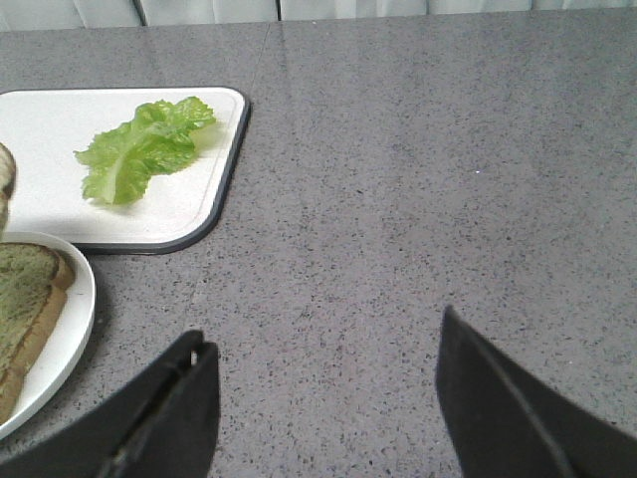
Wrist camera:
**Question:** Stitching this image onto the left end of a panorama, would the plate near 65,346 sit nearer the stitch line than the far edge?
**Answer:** no

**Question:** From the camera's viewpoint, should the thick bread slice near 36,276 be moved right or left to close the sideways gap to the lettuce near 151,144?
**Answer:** right

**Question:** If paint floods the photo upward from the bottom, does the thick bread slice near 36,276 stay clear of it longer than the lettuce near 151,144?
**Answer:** no

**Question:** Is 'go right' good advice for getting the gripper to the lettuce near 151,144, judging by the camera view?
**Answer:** no

